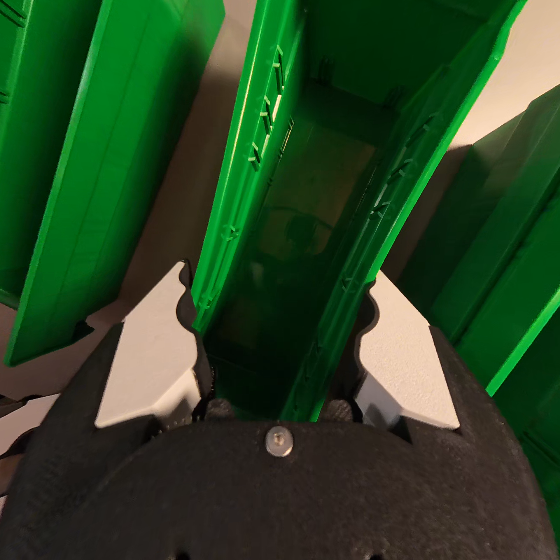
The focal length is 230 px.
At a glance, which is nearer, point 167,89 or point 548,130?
point 548,130

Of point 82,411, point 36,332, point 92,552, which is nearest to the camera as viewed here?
point 92,552

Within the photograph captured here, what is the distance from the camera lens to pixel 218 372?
215 millimetres

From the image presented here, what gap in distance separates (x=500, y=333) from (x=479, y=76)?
10.5 centimetres

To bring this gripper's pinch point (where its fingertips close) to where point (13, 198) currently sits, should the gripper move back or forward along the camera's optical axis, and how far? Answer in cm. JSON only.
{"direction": "forward", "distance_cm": 3.1}

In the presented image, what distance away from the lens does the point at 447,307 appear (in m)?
0.13

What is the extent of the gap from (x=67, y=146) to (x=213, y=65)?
14.1 centimetres

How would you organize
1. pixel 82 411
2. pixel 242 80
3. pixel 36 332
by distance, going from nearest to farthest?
pixel 82 411 → pixel 242 80 → pixel 36 332

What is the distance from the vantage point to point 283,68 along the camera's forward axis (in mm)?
125

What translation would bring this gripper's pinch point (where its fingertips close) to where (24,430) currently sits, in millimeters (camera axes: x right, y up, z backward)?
(-184, -124, -18)

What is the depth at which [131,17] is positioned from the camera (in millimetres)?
109

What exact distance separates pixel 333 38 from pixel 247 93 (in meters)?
0.09

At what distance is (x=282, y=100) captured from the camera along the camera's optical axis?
139mm

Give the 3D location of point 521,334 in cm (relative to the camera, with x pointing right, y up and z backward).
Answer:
(9.2, -2.1, -8.9)

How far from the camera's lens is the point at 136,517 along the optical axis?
0.04 m

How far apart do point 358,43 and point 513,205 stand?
0.421 feet

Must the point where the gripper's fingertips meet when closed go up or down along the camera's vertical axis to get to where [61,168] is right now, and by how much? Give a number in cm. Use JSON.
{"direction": "up", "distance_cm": 4.0}

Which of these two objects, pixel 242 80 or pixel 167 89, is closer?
pixel 242 80

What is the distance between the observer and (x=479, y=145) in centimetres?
17.4

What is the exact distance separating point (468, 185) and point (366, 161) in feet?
0.24

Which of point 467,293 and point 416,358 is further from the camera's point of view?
point 467,293

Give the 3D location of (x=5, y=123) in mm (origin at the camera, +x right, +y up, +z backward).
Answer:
(-186, 106, -159)

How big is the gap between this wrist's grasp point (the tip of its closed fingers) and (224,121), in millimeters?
134

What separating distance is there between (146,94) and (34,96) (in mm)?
97

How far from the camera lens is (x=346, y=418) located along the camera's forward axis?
0.06 m

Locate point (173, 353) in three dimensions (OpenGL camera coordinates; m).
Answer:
(-0.033, -0.023, -0.073)

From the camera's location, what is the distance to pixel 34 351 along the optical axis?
0.507 feet
